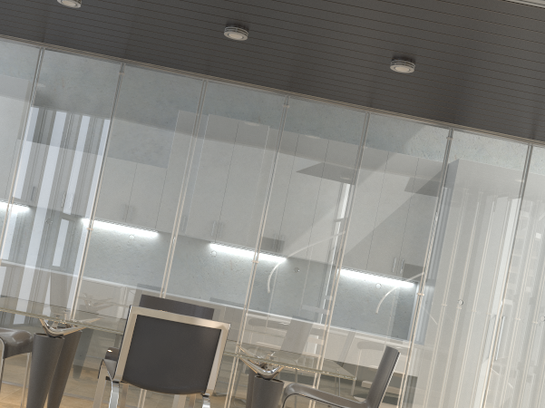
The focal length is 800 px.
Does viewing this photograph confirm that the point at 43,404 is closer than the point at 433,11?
No

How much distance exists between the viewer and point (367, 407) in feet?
16.7

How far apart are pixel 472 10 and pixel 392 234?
8.55 ft

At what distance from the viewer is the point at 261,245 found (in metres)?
6.35

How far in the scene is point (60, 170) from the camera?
6.31 m

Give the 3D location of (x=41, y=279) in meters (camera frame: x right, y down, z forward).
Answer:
(-1.82, 0.60, 6.22)

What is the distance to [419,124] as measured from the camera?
655 cm

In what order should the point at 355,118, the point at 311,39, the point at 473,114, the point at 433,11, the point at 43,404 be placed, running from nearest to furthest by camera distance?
the point at 433,11 < the point at 43,404 < the point at 311,39 < the point at 473,114 < the point at 355,118

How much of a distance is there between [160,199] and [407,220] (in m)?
1.97

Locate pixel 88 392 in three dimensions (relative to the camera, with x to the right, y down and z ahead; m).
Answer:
(-1.44, 1.48, 6.16)

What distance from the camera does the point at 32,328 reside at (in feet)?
20.3

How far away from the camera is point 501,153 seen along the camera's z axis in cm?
660

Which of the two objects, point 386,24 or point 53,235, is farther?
point 53,235

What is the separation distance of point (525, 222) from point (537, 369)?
1.17m

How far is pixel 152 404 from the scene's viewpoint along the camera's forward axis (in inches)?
245

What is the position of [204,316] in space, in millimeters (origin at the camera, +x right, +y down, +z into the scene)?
(-484, 803, 5665)

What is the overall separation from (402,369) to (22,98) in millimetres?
3704

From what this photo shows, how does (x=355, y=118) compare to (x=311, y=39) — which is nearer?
(x=311, y=39)

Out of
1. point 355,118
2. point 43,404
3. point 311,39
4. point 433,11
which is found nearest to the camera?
point 433,11

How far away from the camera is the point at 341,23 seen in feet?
15.3

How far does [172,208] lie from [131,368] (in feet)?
8.03

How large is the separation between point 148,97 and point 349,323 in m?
2.40

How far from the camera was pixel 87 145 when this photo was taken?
249 inches
